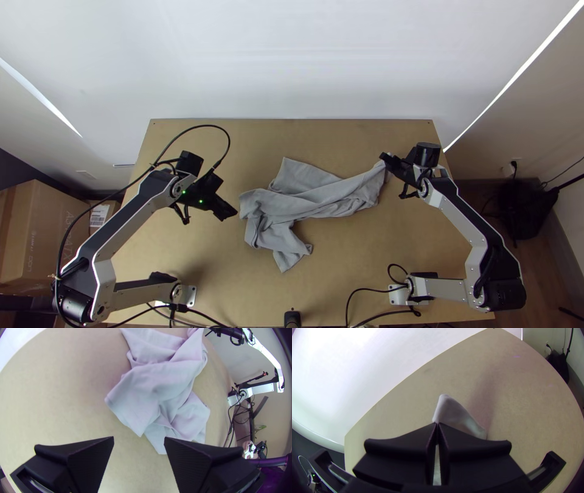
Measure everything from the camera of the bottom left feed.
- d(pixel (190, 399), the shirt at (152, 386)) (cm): 10.7
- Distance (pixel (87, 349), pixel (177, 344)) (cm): 30.7
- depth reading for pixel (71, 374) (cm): 17.8
